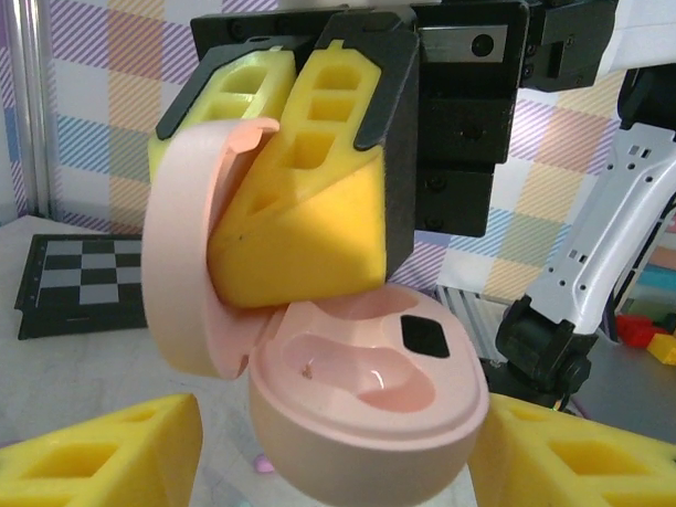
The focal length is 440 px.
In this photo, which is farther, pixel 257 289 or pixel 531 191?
pixel 531 191

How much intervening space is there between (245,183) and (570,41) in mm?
189

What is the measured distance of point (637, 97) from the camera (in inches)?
15.14

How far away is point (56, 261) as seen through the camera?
535 millimetres

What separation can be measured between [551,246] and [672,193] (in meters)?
0.40

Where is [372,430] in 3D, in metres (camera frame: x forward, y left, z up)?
(0.067, -0.005, -0.027)

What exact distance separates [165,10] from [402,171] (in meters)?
0.71

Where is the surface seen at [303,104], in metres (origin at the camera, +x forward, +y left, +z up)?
(0.093, 0.007, 0.032)

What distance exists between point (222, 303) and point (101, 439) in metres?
0.03

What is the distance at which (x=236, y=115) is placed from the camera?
0.10m

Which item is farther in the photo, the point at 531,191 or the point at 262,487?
the point at 531,191

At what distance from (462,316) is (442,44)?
639 millimetres

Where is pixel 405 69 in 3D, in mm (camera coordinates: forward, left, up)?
(93, -14, 39)

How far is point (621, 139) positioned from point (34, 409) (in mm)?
589

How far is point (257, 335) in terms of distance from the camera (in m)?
0.09

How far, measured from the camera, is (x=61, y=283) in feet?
1.63

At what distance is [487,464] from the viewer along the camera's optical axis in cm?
8.2

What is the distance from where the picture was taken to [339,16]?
4.40 inches

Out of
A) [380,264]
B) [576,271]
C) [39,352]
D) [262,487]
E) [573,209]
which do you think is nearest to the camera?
[380,264]

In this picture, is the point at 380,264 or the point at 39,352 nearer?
the point at 380,264

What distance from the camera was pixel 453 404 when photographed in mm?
72

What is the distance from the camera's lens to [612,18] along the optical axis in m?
0.21

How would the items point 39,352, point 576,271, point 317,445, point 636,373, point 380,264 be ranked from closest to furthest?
point 317,445 → point 380,264 → point 576,271 → point 39,352 → point 636,373
